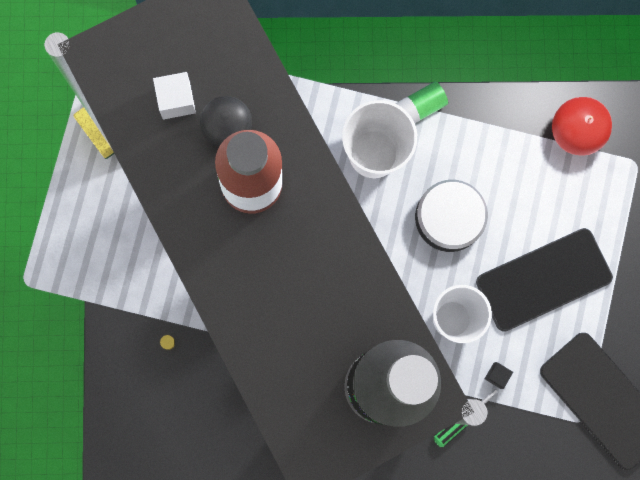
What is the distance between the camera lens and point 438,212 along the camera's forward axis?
4.411 ft

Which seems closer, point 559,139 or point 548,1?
point 559,139

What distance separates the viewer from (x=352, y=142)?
4.506 feet

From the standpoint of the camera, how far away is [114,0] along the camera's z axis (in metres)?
2.06

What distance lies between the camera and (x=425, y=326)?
3.031 ft

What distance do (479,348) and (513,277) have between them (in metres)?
0.10

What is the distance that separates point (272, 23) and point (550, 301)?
3.023 ft

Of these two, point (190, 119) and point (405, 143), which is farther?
point (405, 143)

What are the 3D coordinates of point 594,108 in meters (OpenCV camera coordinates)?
(0.328, -0.157, 1.341)

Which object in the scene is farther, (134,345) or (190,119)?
(134,345)

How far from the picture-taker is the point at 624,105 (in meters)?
1.41

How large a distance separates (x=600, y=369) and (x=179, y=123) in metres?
0.66

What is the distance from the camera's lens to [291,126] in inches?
37.22

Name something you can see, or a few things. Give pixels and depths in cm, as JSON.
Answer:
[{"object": "can", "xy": [451, 215], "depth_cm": 134.4}, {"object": "cube", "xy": [498, 375], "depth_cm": 133.0}]

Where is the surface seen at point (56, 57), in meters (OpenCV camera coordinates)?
(-0.223, -0.155, 0.951)

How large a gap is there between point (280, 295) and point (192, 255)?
3.15 inches

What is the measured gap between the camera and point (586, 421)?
4.396 feet

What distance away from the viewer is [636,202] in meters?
1.39
